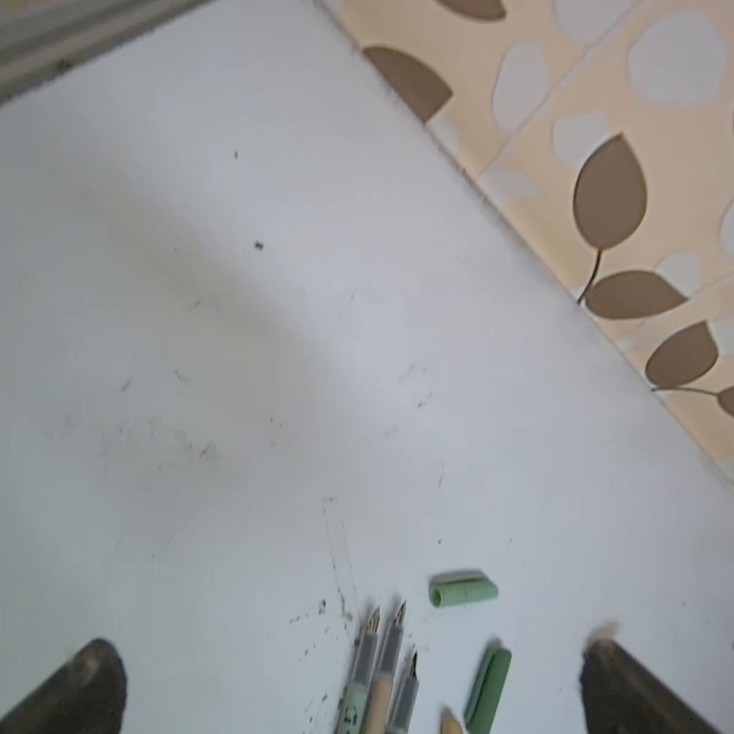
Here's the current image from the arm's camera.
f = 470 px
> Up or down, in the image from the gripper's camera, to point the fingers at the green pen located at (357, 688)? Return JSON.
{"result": "down"}
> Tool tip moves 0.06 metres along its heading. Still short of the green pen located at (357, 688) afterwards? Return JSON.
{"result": true}
